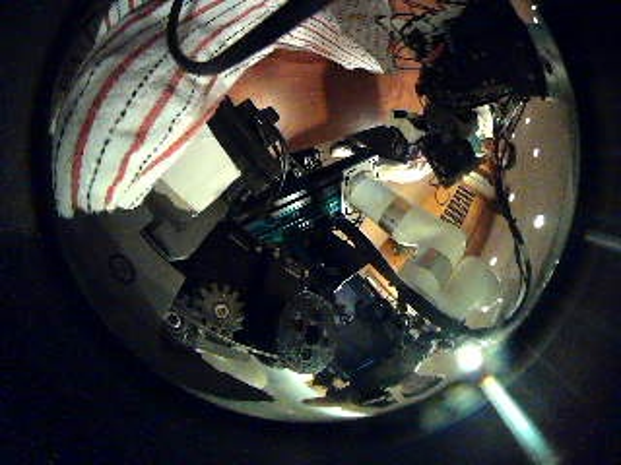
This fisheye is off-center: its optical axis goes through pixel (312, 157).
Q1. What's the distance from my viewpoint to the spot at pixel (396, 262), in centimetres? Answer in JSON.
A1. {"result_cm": 320.4}

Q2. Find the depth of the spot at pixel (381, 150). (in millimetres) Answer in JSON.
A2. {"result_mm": 780}

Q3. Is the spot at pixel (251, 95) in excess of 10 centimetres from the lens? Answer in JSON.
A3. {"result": true}

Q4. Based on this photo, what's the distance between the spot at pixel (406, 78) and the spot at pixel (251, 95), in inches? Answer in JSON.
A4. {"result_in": 12.7}

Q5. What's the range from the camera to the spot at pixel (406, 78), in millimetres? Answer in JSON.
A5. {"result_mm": 270}

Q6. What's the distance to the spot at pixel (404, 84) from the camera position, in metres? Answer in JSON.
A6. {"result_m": 0.273}

